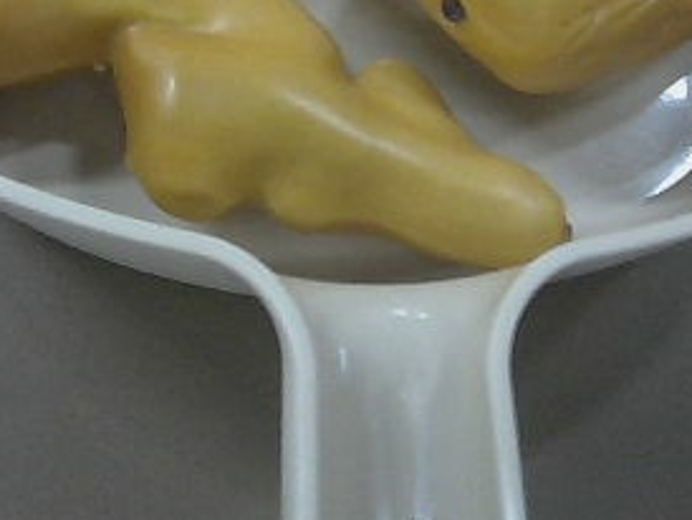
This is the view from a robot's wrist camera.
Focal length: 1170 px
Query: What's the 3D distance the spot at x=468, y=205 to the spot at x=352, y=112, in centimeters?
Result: 2.6 centimeters
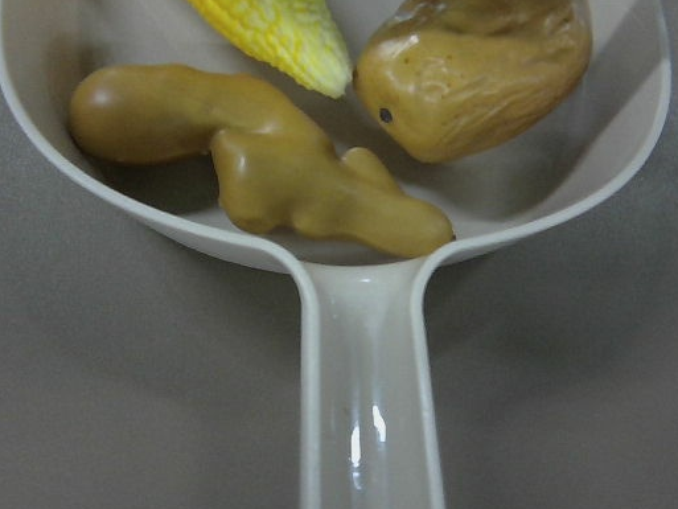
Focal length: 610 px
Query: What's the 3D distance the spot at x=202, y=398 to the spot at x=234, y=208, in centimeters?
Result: 6.5 centimeters
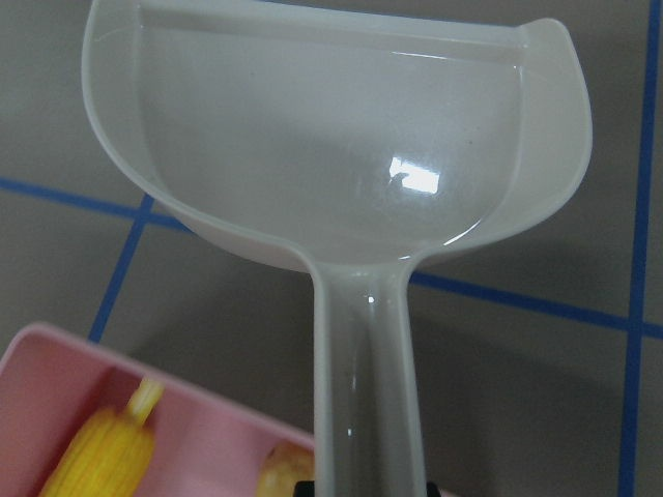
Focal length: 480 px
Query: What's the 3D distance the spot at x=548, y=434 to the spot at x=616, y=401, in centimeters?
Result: 5.5 centimeters
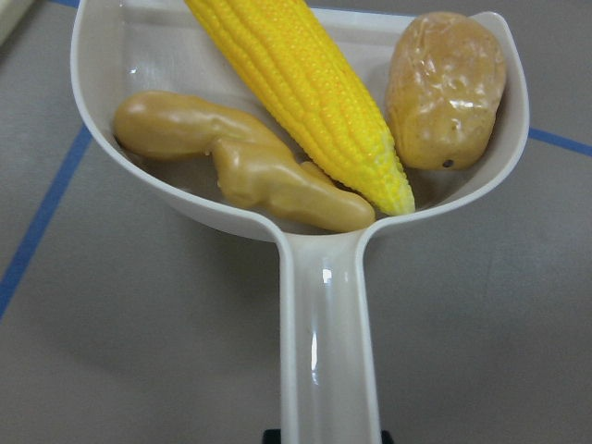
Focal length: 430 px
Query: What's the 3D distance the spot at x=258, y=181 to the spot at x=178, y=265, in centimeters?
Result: 9.3 centimeters
